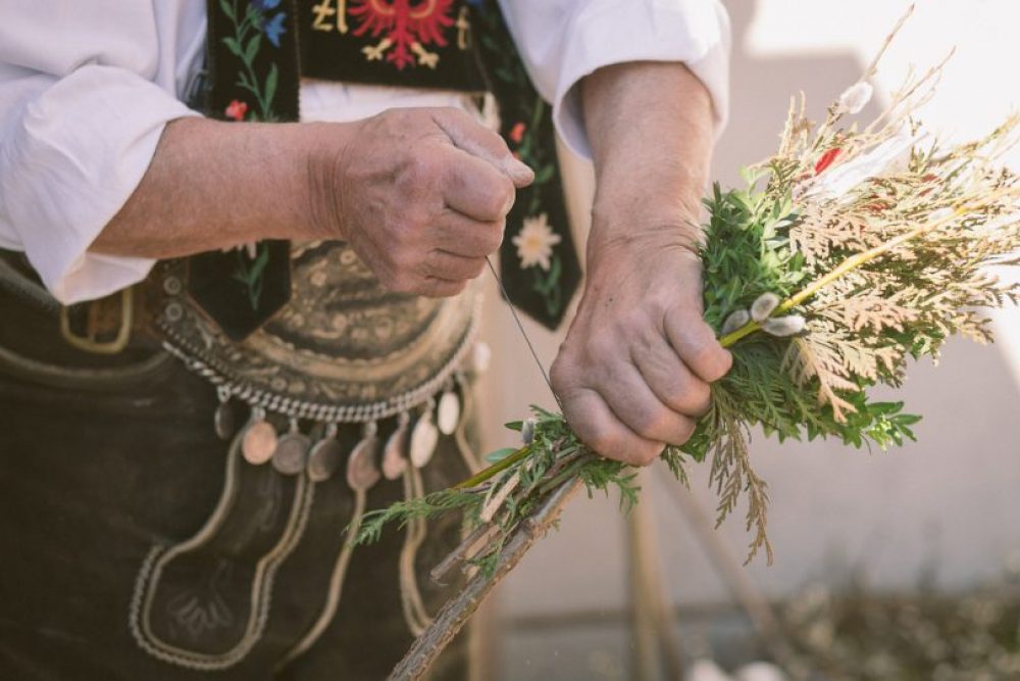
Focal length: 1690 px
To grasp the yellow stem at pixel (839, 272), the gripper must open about 5 mm.
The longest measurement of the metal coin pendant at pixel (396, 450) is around 40 mm.
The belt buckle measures 39 mm across.
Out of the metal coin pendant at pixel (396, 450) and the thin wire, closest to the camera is the thin wire.
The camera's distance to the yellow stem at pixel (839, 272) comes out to 784 mm.
